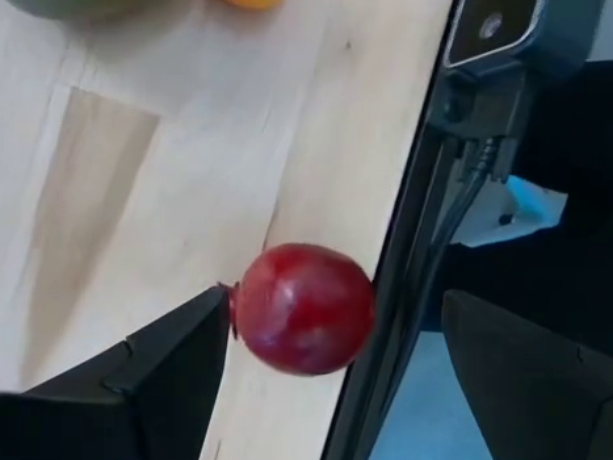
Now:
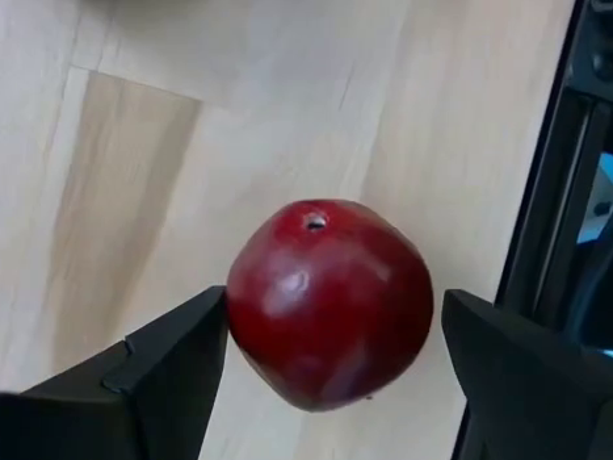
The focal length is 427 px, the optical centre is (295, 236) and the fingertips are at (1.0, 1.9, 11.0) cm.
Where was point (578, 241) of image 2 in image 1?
[431, 240]
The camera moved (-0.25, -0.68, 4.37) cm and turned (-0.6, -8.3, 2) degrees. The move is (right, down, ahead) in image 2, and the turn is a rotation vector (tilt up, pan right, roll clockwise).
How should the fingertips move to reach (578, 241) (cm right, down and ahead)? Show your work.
In image 1: (431, 240)
Lens distortion: small
Without the rotation = (431, 240) rotated by (0.6, 8.3, -2) degrees = (503, 229)
Disparity in x = 503 - 578 = -75 px
Pixels from centre = 503 - 295 = 208 px
Depth = (focal length · move right - pixels from centre · move ahead) / disparity = (427 · (-0.25) - 208 · 4.37) / (-75) = (-106.75 - 908.96) / (-75) = -1015.71 / (-75) = 13.5 cm
Right of the camera = (x - centre x) · depth / focal length = (578 - 295) · 13.5 / 427 = 8.9 cm
Down from the camera = (y - centre y) · depth / focal length = (241 - 236) · 13.5 / 427 = 0.2 cm
From the fingertips = (right, down, depth) - fingertips = (8.9, 0.2, 13.5) - (1.0, 1.9, 11.0) = (7.9, -1.7, 2.5) cm
Between the fingers? no
